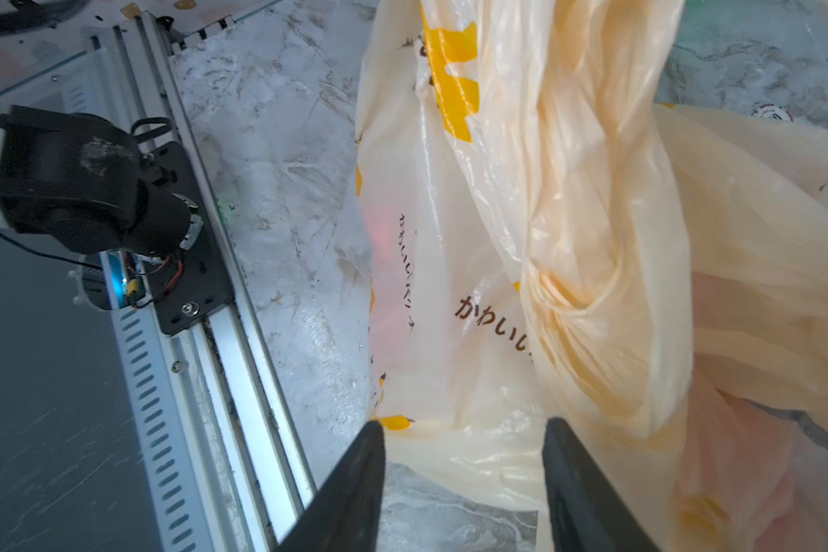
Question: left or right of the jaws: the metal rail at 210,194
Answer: left

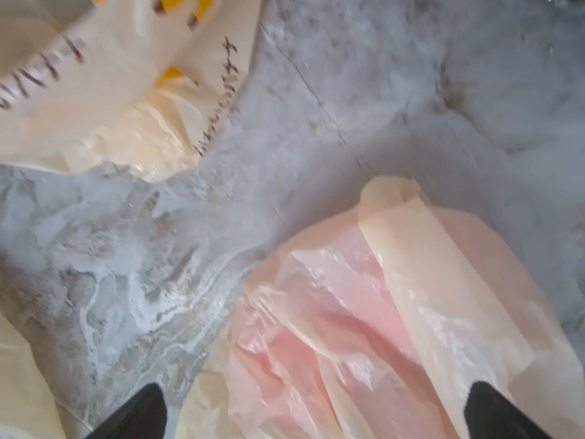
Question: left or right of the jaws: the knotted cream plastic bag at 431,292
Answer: right

